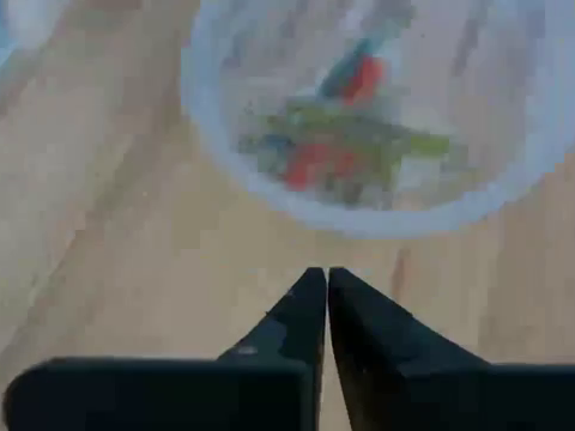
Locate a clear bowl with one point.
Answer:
(385, 114)

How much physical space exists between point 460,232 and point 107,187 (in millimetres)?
220

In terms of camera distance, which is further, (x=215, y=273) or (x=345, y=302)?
(x=215, y=273)

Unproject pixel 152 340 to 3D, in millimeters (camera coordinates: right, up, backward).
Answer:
(-74, -69, -209)

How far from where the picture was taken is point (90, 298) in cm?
21.9

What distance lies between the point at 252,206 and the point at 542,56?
220 mm

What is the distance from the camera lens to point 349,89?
0.889ft

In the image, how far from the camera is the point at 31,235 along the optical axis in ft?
0.770

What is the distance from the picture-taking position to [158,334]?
0.211 meters

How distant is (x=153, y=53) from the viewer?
0.284m

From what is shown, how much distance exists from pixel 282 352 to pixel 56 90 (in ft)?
0.958

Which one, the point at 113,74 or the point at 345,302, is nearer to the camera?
the point at 345,302

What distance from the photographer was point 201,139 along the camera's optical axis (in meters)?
0.258

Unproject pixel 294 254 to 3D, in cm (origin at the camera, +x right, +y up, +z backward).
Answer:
(0.4, -2.3, -22.7)

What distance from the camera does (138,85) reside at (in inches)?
10.79

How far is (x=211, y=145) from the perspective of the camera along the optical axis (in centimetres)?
25.6

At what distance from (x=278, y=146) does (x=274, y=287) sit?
9.3cm

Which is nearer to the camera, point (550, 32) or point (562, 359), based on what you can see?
point (562, 359)
